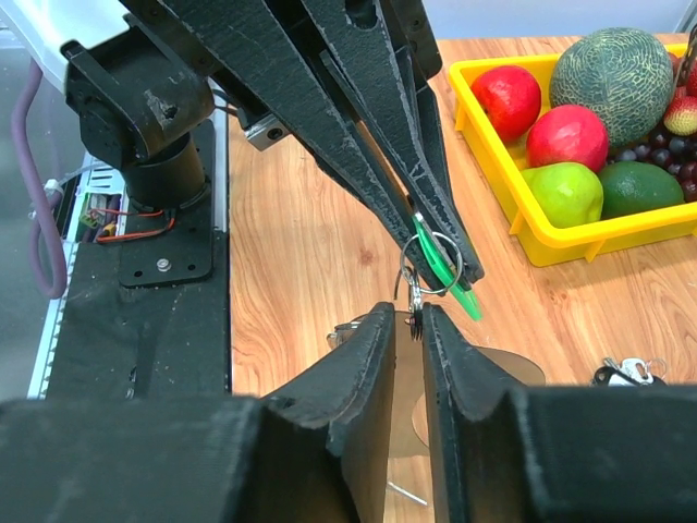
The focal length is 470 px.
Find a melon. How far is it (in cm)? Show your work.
Location: (612, 73)
Edge pixels: (569, 48), (664, 113)
Apparent size = √((664 - 569)² + (113 - 48)²) = 115 px
Actual size ≈ 11.2 cm
Depth = focal length · actual size / apparent size = 470 · 11.2 / 115 = 45.8 cm
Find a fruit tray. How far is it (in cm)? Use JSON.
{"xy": [554, 245], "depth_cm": 37.2}
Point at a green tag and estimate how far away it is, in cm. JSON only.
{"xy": [442, 266], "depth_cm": 13.5}
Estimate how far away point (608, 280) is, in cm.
42.6
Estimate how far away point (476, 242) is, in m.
0.436
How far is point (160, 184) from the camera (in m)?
0.377
